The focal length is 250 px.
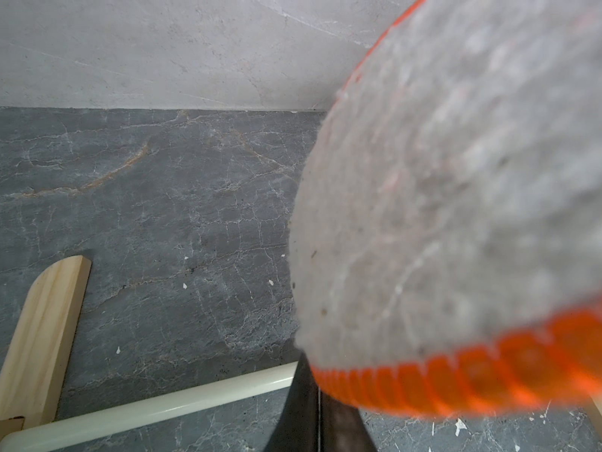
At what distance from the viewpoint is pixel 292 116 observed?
34.3cm

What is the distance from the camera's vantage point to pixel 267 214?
0.268 m

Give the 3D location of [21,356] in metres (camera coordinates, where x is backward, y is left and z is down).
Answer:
(-0.189, 0.187, 0.082)

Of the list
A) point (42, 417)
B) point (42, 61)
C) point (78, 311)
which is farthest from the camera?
point (42, 61)

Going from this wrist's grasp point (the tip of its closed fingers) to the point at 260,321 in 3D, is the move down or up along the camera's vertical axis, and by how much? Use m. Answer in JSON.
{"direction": "down", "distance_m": 0.028}

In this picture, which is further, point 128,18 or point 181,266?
point 128,18

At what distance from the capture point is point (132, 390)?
0.193 metres

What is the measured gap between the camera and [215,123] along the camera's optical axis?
12.73 inches

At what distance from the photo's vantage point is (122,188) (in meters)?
0.269

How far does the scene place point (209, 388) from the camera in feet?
0.584

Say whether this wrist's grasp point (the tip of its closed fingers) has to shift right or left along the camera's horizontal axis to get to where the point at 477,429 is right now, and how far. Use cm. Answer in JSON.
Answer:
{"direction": "right", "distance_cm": 12.9}

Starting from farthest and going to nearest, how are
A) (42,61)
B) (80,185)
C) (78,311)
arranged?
(42,61)
(80,185)
(78,311)

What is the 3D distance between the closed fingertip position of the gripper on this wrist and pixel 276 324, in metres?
0.128

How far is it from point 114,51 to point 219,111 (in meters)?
0.118

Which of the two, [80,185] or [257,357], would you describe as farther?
[80,185]

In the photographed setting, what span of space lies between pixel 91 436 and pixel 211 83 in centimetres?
33.6

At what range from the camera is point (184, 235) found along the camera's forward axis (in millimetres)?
250

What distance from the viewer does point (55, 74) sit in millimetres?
303

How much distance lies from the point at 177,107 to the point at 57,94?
0.131 meters

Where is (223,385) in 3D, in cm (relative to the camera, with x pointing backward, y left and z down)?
(-17.9, 5.1, 10.0)

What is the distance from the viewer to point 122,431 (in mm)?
170

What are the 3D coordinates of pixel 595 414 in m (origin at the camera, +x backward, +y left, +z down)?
(-0.193, -0.242, 0.145)

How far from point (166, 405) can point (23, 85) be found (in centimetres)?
36.7

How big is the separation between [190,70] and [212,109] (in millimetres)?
46

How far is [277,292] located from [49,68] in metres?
0.344

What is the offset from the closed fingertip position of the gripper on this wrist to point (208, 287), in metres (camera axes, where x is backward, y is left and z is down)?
(-0.132, 0.087, 0.003)

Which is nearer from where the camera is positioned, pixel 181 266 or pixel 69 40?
pixel 181 266
